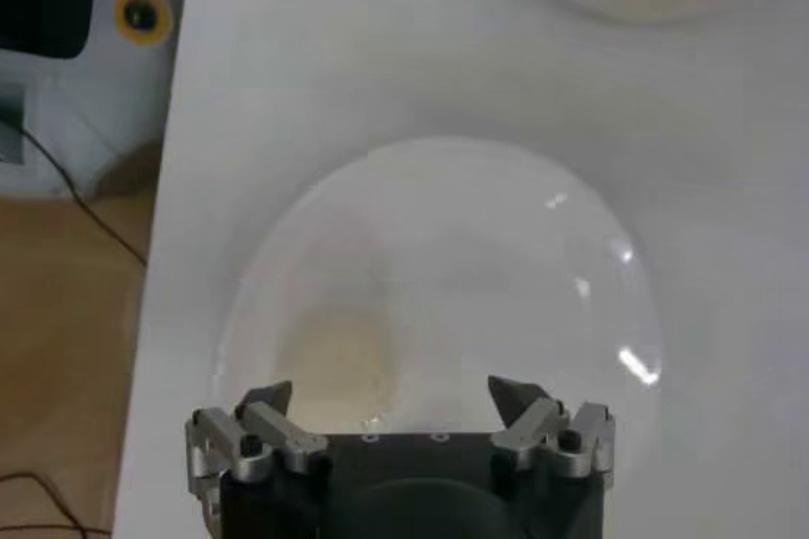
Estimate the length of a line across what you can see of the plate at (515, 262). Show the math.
True size ≈ 29.1 cm
Edges: (248, 266), (655, 319)
Size in the image = sqrt((655 - 248)^2 + (319 - 266)^2) = 410 px
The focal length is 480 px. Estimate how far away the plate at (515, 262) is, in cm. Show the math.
Distance = focal length * true size / size in the image = 480 * 29.1 / 410 = 34.1 cm
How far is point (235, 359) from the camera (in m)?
0.309
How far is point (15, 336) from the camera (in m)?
1.010
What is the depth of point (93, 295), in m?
1.030
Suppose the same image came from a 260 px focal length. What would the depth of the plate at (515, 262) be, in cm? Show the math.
Distance = focal length * true size / size in the image = 260 * 29.1 / 410 = 18.5 cm
